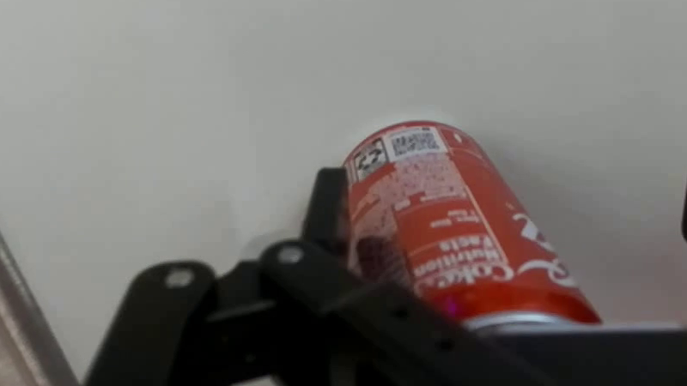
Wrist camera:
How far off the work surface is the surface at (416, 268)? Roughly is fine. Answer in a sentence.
The surface at (416, 268) is 8 cm above the work surface.
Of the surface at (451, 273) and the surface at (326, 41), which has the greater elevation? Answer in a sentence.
Of the surface at (451, 273) and the surface at (326, 41), the surface at (451, 273) is higher.
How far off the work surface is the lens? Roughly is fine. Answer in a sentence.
The lens's height over the work surface is 20 cm.
